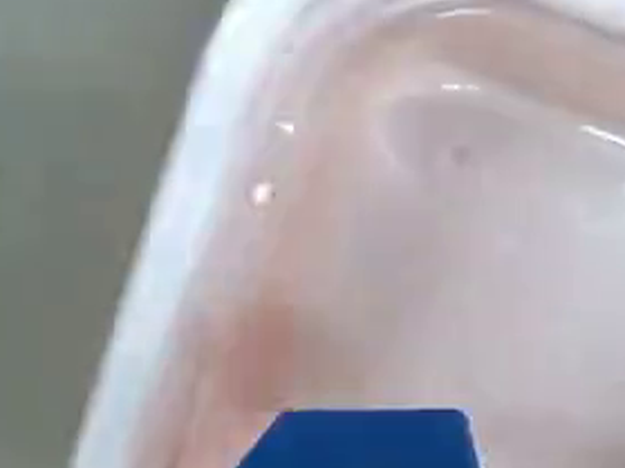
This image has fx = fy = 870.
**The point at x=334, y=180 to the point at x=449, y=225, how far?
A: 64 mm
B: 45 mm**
B: 45 mm

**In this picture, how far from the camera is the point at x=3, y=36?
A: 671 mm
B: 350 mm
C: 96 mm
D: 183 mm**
B: 350 mm

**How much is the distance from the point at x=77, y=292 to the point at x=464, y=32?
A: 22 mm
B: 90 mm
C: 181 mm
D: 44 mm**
C: 181 mm

